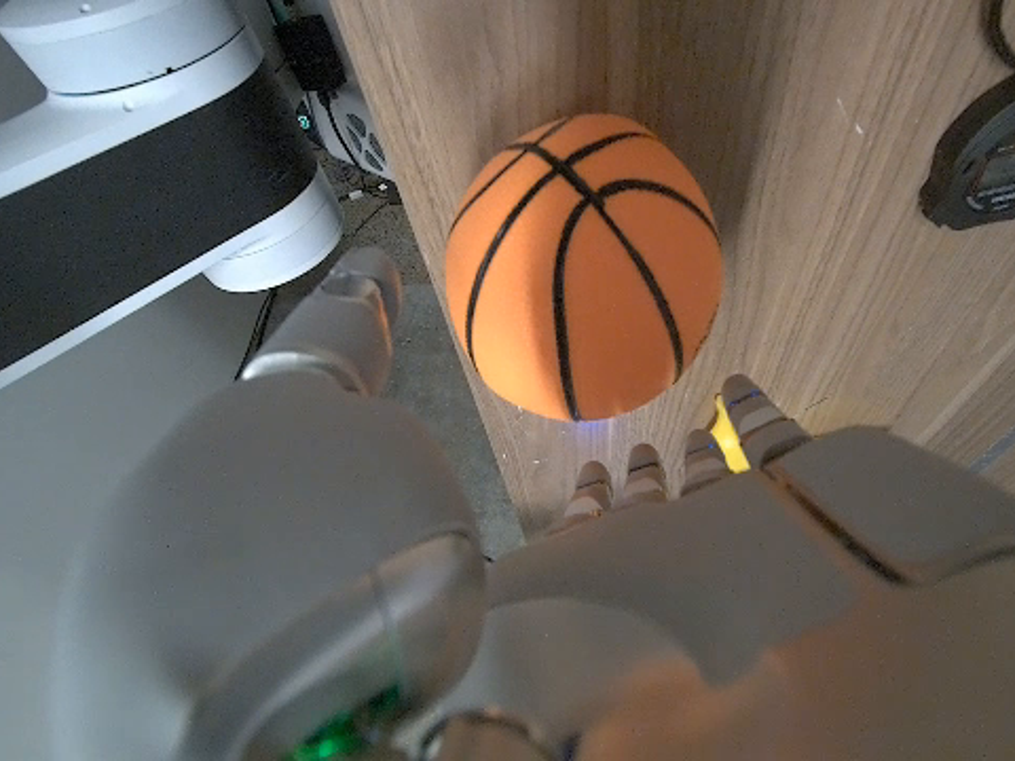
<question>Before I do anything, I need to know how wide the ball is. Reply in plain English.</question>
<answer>The estimated width of the ball is 102 mm.</answer>
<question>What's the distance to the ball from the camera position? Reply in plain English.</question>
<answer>The z-distance from the camera to the ball is 153 mm.</answer>
